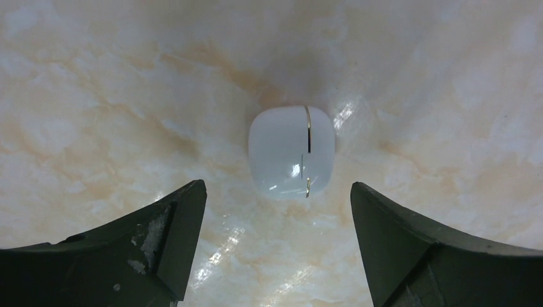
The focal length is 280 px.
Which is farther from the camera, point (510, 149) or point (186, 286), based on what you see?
point (510, 149)

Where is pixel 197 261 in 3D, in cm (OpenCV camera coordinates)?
(-5.9, 8.2, 20.9)

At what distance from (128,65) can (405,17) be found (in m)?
0.135

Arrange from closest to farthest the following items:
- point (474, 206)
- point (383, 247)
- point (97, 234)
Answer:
point (97, 234)
point (383, 247)
point (474, 206)

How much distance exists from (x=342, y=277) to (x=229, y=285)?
0.094m

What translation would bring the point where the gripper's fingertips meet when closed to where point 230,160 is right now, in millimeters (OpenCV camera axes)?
(-27, -15, 16)

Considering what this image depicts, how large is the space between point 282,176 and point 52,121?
12.5cm

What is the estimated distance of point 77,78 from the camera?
13.6 centimetres

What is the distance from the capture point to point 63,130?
14.9 cm

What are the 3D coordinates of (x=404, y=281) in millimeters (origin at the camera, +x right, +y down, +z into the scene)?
(40, 40, 86)

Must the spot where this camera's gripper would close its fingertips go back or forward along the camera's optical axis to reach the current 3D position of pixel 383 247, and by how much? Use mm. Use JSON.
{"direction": "back", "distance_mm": 46}

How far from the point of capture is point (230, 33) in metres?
0.130

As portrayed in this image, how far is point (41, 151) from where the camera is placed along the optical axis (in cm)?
15.4

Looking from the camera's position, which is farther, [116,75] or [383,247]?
[116,75]

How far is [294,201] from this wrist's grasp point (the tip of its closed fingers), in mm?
40

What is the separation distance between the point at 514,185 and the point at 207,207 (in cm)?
21.2

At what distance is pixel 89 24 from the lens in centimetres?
12.4

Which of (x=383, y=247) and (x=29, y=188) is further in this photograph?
(x=29, y=188)

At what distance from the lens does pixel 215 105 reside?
14.7cm

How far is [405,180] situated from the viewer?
0.596ft

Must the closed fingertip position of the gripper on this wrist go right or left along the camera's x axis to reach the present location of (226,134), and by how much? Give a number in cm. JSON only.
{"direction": "left", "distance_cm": 2.8}

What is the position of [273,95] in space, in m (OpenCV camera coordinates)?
(-0.002, -0.031, 0.146)

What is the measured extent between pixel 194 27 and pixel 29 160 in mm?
124

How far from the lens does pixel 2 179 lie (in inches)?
6.37

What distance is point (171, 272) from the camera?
0.105m

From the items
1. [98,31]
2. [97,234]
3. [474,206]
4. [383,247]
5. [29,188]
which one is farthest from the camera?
[474,206]

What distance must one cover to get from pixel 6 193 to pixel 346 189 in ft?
0.692
